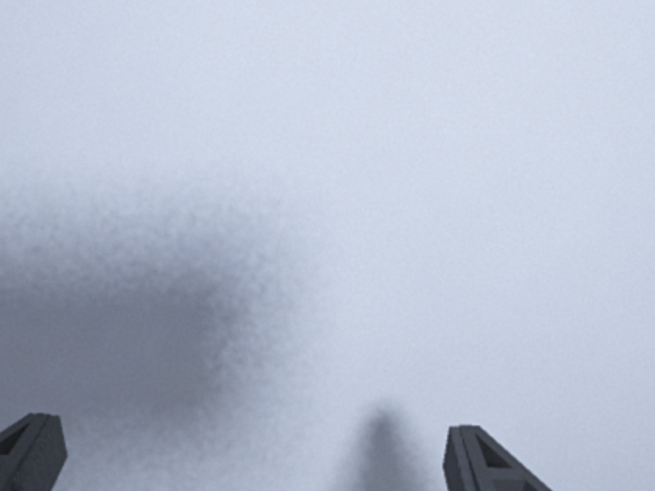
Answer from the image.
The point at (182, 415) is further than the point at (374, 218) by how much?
0.029 m.
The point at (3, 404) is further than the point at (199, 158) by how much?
0.034 m.
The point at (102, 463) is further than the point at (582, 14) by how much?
0.059 m.
